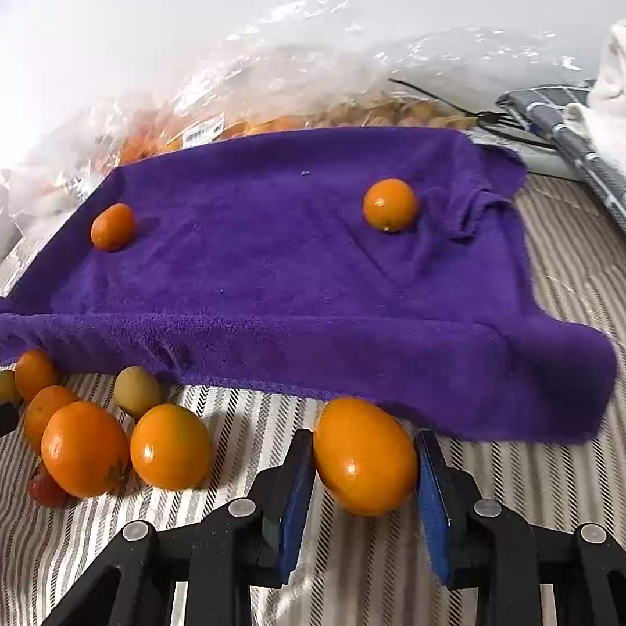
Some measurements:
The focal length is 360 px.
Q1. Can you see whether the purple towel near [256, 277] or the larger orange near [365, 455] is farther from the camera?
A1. purple towel

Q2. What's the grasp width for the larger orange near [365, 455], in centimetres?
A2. 2.8

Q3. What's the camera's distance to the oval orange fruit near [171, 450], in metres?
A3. 0.112

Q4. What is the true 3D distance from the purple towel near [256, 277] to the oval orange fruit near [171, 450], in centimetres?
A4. 11.0

